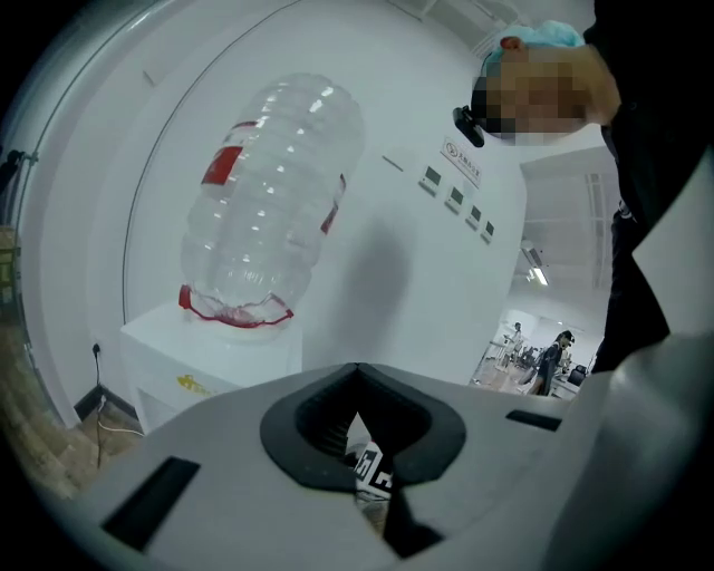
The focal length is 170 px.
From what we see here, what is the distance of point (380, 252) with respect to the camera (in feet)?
1.576

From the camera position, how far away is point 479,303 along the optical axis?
0.658m

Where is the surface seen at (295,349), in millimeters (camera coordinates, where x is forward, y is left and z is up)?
(294, 116, -125)

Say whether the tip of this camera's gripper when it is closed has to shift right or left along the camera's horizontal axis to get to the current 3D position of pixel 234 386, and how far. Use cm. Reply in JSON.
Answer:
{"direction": "left", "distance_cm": 15.5}

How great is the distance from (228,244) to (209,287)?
93 millimetres

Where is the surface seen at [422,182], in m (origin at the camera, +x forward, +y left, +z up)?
(0.484, -0.214, 0.332)

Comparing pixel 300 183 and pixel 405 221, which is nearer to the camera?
pixel 300 183

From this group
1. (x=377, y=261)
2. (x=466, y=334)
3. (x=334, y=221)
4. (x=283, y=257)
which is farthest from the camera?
(x=466, y=334)

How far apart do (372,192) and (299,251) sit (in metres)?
0.328

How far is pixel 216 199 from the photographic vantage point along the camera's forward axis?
156 millimetres

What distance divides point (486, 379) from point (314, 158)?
4351mm

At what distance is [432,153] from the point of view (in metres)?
0.479

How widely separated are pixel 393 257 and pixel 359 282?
128 mm

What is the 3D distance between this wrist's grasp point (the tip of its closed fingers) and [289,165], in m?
0.225

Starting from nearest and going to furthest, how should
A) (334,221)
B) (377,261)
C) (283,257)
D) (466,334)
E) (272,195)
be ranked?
(272,195) → (283,257) → (334,221) → (377,261) → (466,334)

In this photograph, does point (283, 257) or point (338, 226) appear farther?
point (338, 226)

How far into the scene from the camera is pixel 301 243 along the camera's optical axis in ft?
0.735

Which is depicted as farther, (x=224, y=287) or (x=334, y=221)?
(x=334, y=221)

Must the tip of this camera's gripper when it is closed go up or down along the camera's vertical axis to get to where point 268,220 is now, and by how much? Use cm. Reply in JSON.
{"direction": "up", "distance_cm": 13.0}

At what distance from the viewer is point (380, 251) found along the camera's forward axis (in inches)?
18.89

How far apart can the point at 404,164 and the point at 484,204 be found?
1.387 ft

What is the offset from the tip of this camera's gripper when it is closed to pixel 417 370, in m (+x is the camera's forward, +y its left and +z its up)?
(0.494, -0.233, -0.295)

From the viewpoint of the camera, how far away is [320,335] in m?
0.467

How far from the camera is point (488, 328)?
718 millimetres

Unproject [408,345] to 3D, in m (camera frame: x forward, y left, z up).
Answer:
(0.567, -0.185, -0.222)

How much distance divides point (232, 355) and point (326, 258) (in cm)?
31.0

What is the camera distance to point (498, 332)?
13.886 feet
